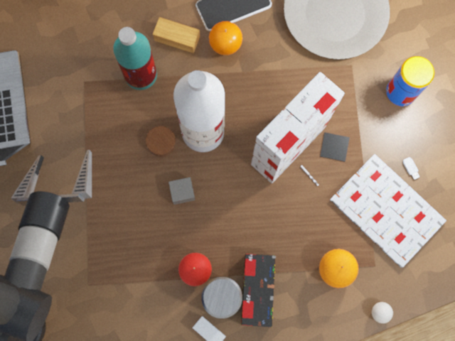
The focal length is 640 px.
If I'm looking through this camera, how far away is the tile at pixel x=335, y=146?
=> 133 cm
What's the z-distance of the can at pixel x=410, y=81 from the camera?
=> 124 cm
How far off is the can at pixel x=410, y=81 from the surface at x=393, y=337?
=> 91 cm
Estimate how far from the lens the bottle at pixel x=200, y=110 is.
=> 109 cm
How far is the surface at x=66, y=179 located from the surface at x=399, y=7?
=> 81 cm
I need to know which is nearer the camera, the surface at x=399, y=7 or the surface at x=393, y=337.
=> The surface at x=399, y=7
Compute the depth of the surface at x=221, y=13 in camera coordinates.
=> 139 cm
